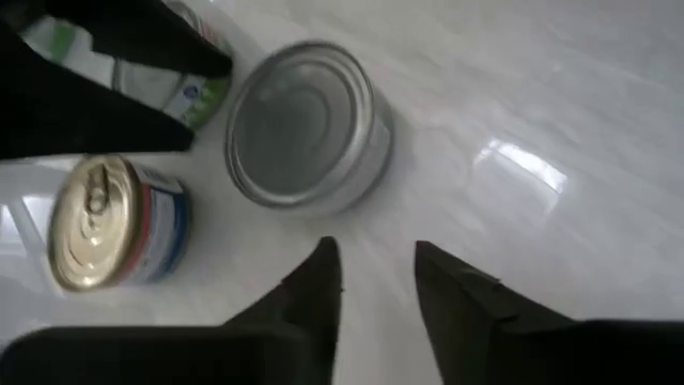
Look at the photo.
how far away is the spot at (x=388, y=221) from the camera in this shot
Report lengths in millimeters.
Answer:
Approx. 176 mm
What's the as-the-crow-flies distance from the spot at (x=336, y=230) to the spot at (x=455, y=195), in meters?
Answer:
Approx. 0.065 m
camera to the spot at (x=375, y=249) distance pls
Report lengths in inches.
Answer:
Approx. 6.9 in
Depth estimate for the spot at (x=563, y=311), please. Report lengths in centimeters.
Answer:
Approx. 13.7 cm
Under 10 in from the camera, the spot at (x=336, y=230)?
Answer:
Yep
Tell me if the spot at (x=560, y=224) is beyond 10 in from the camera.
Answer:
Nope
